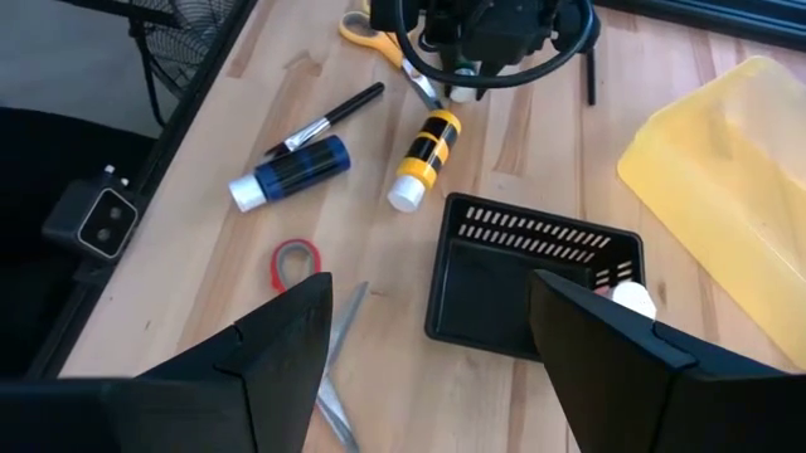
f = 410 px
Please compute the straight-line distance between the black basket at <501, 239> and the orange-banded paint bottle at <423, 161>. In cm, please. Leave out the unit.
9.3
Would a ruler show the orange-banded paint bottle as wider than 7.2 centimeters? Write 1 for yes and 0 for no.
0
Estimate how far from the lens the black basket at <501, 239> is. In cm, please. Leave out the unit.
34.5
